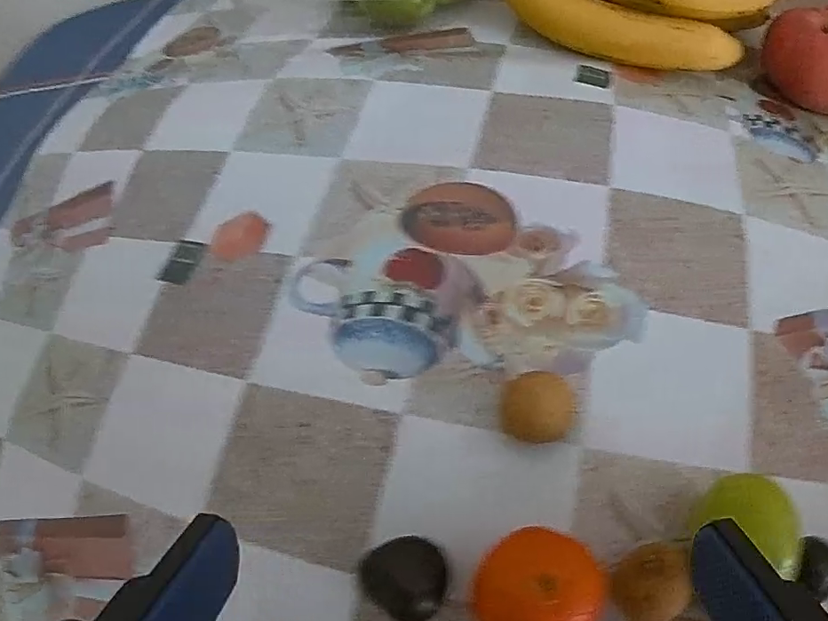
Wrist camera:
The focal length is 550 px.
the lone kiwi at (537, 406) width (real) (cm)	3
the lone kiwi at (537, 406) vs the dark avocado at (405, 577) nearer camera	dark avocado
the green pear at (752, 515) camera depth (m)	0.15
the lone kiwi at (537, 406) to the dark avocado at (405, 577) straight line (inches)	3
